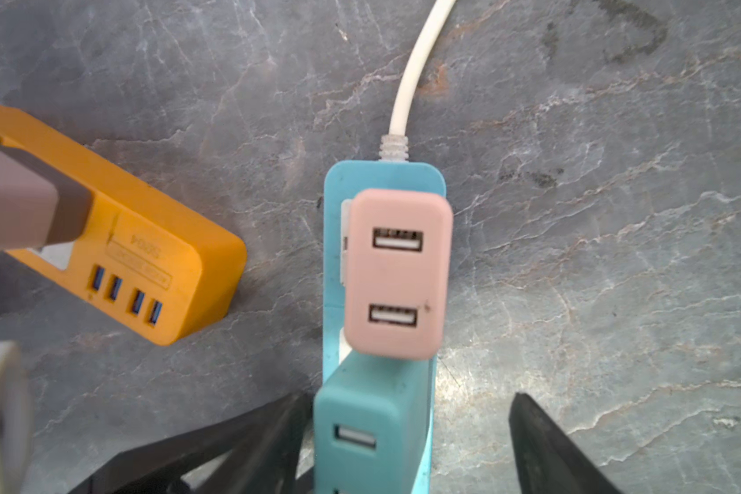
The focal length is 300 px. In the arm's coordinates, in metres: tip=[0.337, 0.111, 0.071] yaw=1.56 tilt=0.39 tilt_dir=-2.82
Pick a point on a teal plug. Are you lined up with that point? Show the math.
Teal plug: pixel (373, 399)
Spot straight below the gripper: (402, 411)
Gap right in the image ≈ -0.005 m
Gap up in the image ≈ 0.014 m
Image right, in the arm's axes = (cos(yaw), sin(yaw)) = (cos(1.56), sin(1.56)) = (0.011, 1.000)
Image up, in the arm's axes = (-sin(yaw), cos(yaw)) = (-1.000, 0.011)
Move = gap right · image right + gap up · image up = -0.005 · (0.011, 1.000) + 0.014 · (-1.000, 0.011) = (-0.014, -0.005) m
Target = tip + move = (0.337, 0.111) + (-0.014, -0.005) = (0.323, 0.106) m
Length of the move = √((-0.014)² + (-0.005)²) = 0.015 m
Lined up (within 0.02 m)? 0.015 < 0.02, so yes
